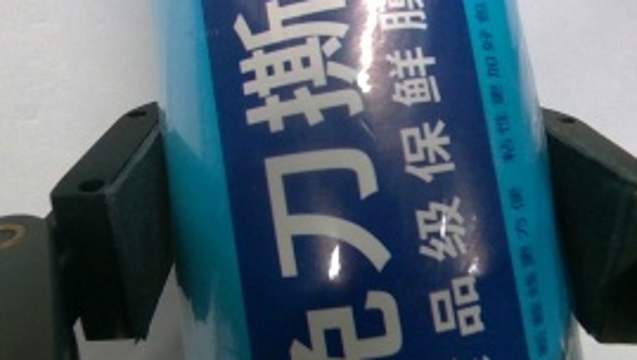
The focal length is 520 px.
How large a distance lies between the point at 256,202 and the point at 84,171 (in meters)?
0.026

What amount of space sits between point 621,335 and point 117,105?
4.13 inches

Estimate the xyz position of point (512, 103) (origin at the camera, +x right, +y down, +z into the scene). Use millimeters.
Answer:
(25, -10, 65)

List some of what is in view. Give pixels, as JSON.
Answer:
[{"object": "blue cling-film roll", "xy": [349, 159]}]

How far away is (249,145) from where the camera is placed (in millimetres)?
61

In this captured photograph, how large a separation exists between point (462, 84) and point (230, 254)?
35mm

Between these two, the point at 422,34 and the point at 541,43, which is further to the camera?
the point at 541,43

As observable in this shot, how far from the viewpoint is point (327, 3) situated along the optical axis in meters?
0.060

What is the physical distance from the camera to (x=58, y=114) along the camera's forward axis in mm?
111

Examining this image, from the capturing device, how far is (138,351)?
0.109 metres

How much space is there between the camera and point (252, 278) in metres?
0.062

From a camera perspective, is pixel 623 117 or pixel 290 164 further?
pixel 623 117

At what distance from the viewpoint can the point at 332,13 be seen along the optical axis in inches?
2.35

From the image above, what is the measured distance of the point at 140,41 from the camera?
0.116 metres

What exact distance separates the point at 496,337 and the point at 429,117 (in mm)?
27

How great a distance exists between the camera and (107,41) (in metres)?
0.114

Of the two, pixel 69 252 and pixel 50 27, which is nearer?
pixel 69 252

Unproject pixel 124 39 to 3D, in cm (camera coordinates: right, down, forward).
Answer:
(-4.4, -3.2, 11.5)
